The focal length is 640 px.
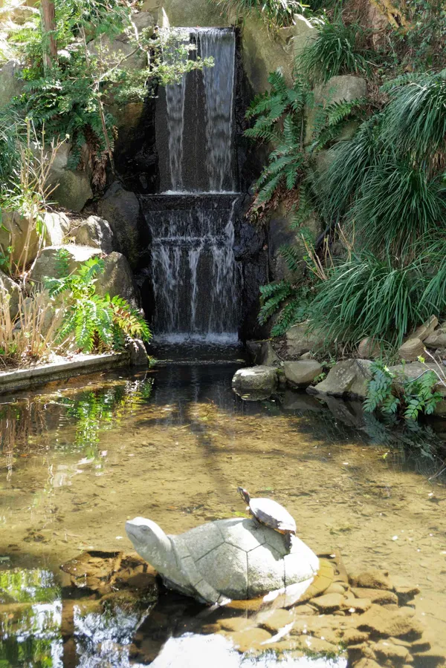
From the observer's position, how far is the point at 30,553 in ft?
10.7

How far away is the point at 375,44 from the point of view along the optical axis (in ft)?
29.8

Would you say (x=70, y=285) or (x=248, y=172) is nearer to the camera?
(x=70, y=285)

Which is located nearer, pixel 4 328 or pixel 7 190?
pixel 4 328

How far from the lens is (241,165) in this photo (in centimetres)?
1041

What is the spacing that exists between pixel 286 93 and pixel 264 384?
446 cm

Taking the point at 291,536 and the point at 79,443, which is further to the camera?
the point at 79,443

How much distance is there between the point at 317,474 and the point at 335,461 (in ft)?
1.08

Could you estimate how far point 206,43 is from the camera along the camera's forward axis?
10.4 metres

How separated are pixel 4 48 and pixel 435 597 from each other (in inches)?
428

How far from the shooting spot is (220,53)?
10.4 m

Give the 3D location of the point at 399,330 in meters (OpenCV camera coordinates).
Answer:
(1.73, -0.03, 6.28)

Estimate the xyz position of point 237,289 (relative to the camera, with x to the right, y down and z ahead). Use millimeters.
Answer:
(211, -643, 9328)

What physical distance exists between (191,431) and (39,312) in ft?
8.19

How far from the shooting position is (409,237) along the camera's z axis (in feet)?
22.6

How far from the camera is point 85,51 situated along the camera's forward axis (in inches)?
364

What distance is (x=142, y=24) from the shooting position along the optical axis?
10484mm

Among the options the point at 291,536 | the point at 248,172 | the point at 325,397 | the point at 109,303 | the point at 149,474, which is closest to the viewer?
the point at 291,536

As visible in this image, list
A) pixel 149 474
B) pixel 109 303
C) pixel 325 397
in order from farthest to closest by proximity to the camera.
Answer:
pixel 109 303, pixel 325 397, pixel 149 474

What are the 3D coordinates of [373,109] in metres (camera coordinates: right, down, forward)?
(1.95, -2.92, 8.33)

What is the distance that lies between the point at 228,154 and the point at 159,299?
2773 mm

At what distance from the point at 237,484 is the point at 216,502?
0.34 m

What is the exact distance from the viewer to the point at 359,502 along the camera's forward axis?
388cm
